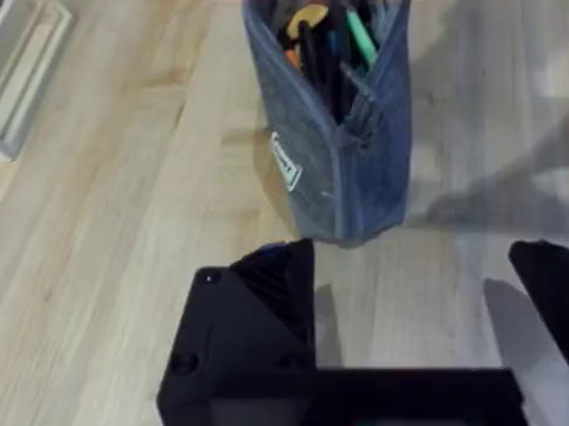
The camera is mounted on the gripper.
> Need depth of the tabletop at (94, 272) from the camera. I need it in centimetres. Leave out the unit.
32.9
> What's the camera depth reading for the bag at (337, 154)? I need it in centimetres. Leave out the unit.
23.5
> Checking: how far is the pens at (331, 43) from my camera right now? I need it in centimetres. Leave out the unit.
33.1
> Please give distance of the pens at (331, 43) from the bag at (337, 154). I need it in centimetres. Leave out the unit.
13.8
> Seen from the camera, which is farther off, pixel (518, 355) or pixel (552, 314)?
pixel (518, 355)
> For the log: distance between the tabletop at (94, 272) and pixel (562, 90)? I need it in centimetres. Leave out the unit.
37.4
